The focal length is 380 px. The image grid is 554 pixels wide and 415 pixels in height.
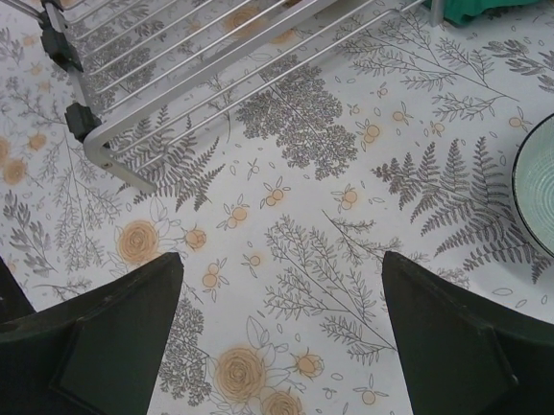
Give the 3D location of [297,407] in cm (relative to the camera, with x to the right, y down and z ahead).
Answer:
(1.5, 14.7, 27.2)

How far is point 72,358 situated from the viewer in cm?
7.4

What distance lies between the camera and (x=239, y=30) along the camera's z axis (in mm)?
373

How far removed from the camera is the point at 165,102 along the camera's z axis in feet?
0.859

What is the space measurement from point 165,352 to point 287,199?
6.30 inches

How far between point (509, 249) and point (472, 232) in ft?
0.088

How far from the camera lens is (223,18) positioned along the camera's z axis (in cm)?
38.4

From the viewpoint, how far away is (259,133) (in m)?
0.339

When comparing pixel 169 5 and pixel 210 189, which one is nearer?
pixel 210 189

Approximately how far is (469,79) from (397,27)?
8.0 centimetres

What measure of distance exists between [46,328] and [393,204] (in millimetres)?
260

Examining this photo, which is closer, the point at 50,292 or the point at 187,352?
the point at 187,352

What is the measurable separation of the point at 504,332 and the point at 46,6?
43.3 centimetres

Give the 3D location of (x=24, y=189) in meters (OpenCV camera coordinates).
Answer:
(-0.259, -0.019, 0.388)

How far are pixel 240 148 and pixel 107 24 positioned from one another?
23.3cm

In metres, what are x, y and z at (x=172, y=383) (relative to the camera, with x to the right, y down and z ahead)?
(-0.084, 0.141, 0.299)

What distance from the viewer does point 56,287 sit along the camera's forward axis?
1.143ft

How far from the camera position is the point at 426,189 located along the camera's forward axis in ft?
0.953

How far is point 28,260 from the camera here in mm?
364

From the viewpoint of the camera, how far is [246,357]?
290mm

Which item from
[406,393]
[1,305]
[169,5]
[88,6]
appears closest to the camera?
[406,393]

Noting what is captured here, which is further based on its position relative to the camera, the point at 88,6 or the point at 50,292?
the point at 88,6

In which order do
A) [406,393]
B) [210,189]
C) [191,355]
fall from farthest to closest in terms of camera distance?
[210,189] > [191,355] > [406,393]
